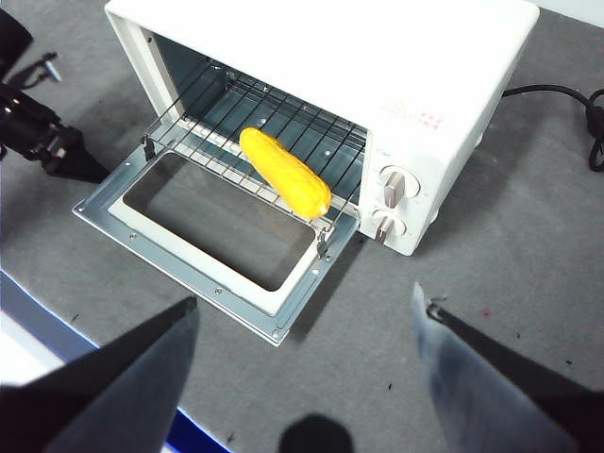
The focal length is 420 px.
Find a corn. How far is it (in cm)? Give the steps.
Pixel: (284, 172)
Edges: (270, 185), (297, 159)
Apparent size = sqrt((297 - 270)^2 + (185 - 159)^2) = 37 px
Real size ≈ 3.9 cm
Depth = focal length * real size / apparent size = 420 * 3.9 / 37 = 44.3 cm
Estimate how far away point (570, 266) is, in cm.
48.6
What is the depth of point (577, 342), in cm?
44.6
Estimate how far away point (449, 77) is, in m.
0.35
